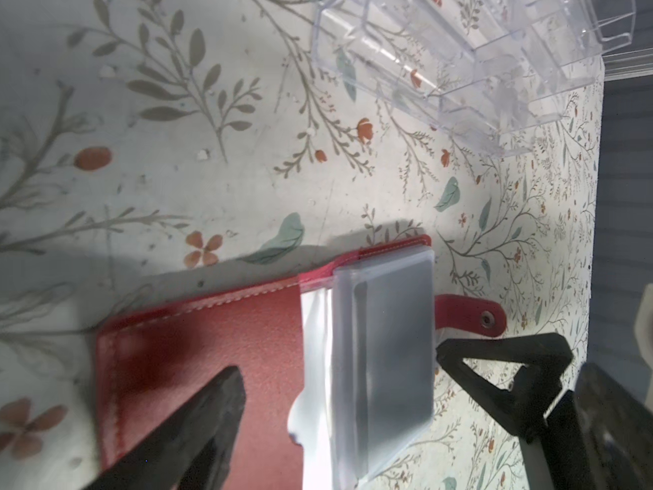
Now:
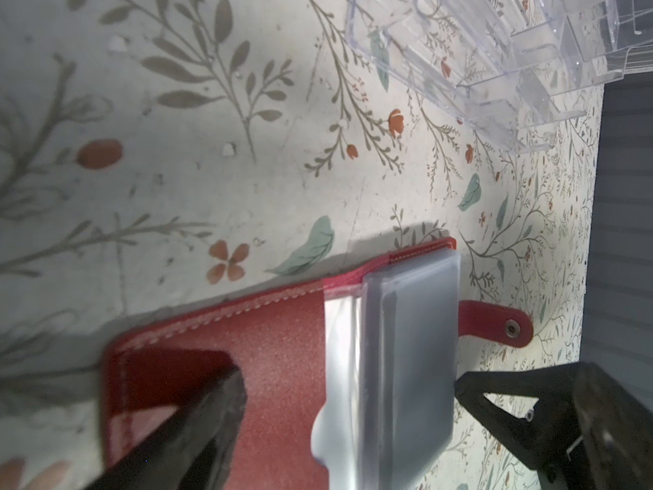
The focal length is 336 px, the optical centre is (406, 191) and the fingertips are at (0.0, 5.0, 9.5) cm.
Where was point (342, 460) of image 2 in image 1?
[317, 438]
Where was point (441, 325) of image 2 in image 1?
[414, 314]
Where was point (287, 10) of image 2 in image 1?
[255, 37]
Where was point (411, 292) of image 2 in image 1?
[383, 283]
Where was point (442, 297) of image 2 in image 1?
[415, 288]
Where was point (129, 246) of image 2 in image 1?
[116, 233]
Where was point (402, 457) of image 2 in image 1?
[378, 435]
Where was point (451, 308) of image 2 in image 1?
[425, 300]
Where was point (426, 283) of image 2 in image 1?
[397, 274]
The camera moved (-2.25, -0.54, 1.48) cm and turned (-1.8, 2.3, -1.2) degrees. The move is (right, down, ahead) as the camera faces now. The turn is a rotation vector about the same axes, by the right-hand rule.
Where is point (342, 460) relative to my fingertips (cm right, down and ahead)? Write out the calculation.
In image 1: (317, 438)
Lens distortion: small
Corrected for the turn = (317, 438) rotated by (1.8, -2.3, 1.2) degrees = (300, 423)
Parallax in x = 300 - 342 = -42 px
Pixels from centre = 300 - 406 = -106 px
Depth = (focal length * move right - pixels from centre * move ahead) / parallax = (336 * (-2.25) - (-106) * 1.48) / (-42) = (-756 - (-156.88)) / (-42) = -599.12 / (-42) = 14.3 cm
Right of the camera: about -2.8 cm
Down from the camera: about 10.7 cm
Offset = (right, down, depth) - fingertips = (-2.8, 10.7, 14.3) - (0.0, 5.0, 9.5) = (-2.8, 5.7, 4.8) cm
Would the fingertips close on that exact spot? no
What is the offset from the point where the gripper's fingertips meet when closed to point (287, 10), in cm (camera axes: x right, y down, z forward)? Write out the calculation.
In image 1: (255, 37)
Lens distortion: small
Corrected for the turn = (255, 37) rotated by (1.8, -2.3, 1.2) degrees = (239, 18)
Parallax in x = 239 - 287 = -48 px
Pixels from centre = 239 - 406 = -167 px
Depth = (focal length * move right - pixels from centre * move ahead) / parallax = (336 * (-2.25) - (-167) * 1.48) / (-48) = (-756 - (-247.16)) / (-48) = -508.84 / (-48) = 10.6 cm
Right of the camera: about -3.8 cm
Down from the camera: about -5.3 cm
Offset = (right, down, depth) - fingertips = (-3.8, -5.3, 10.6) - (0.0, 5.0, 9.5) = (-3.8, -10.3, 1.1) cm
Would the fingertips close on that exact spot? no
